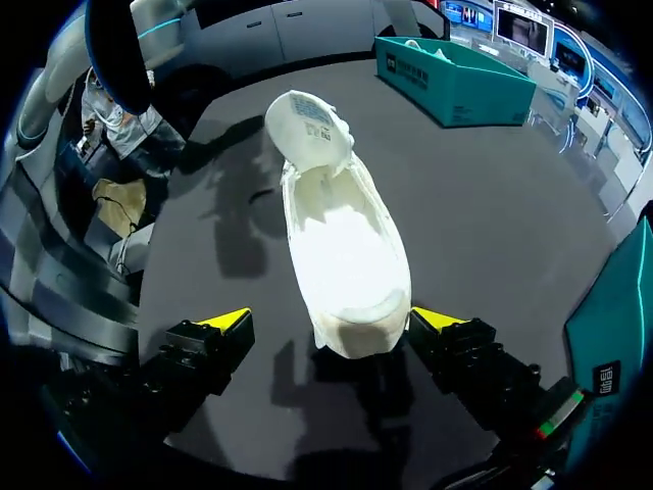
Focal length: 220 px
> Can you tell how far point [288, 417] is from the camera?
About 6.2 in
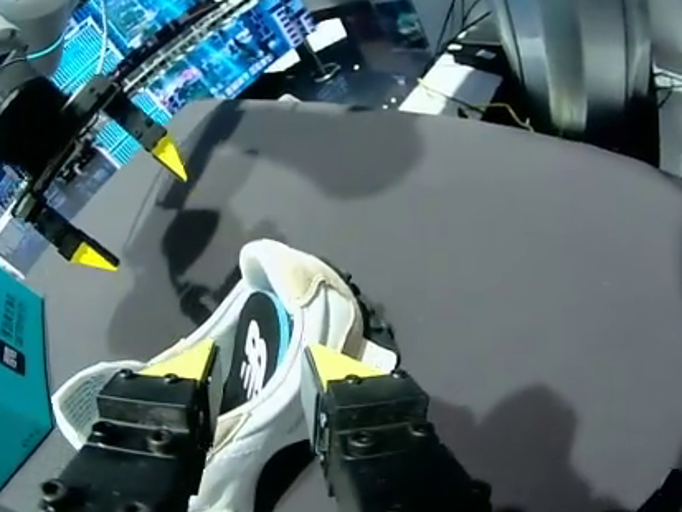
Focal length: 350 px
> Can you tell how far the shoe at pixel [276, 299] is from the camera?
About 7.4 in
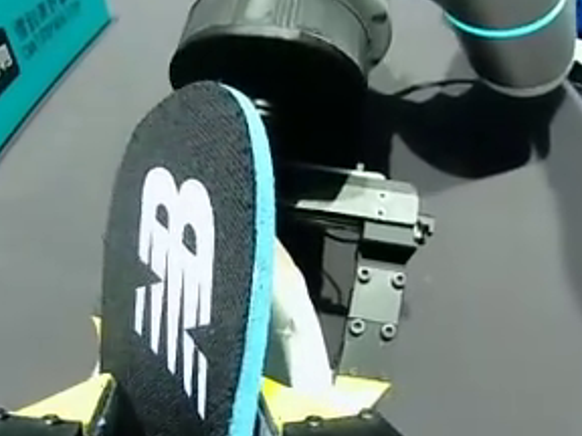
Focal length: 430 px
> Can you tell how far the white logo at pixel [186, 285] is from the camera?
About 3.8 in
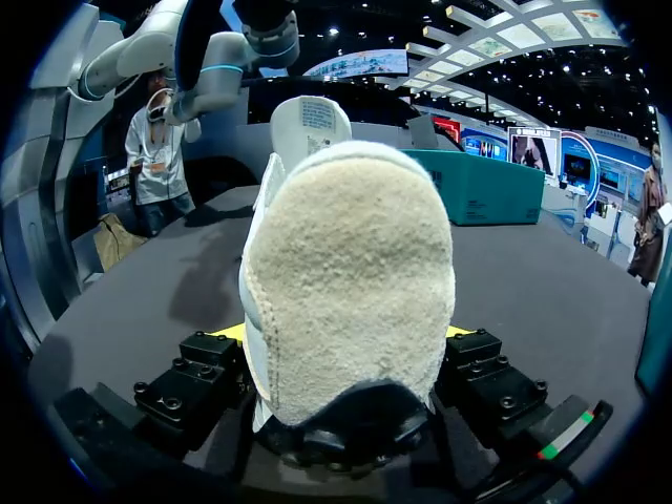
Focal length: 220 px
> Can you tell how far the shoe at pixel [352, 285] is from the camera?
About 2.0 in
